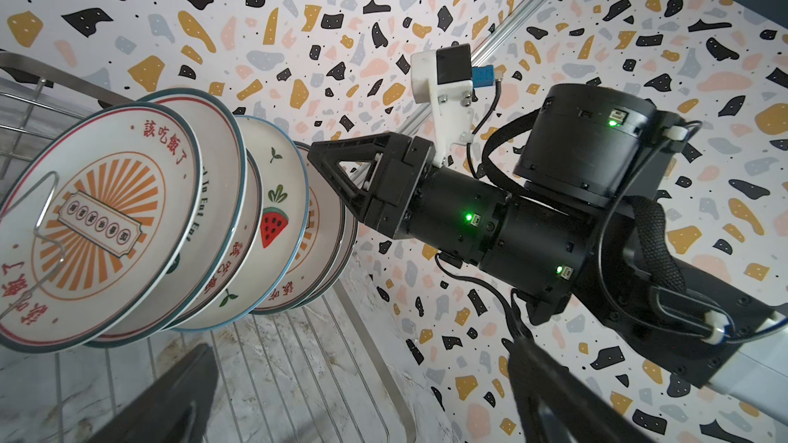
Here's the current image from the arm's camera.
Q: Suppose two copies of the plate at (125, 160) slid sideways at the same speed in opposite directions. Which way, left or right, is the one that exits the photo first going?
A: left
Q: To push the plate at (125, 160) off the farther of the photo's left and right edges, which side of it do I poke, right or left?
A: left
